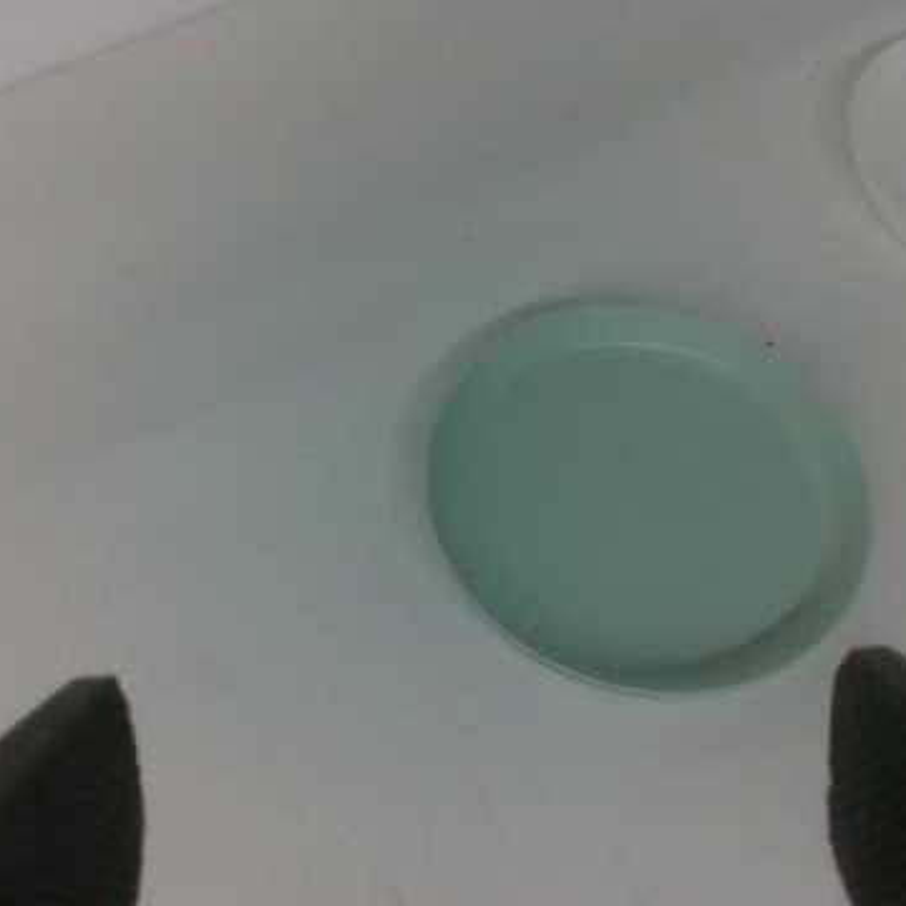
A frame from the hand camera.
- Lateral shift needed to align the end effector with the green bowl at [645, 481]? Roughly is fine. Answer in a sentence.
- The left/right displacement of the green bowl relative to the tool tip is 78mm right.
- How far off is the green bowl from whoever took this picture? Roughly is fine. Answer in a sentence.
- Seen from the camera, the green bowl lies at a depth of 496mm.
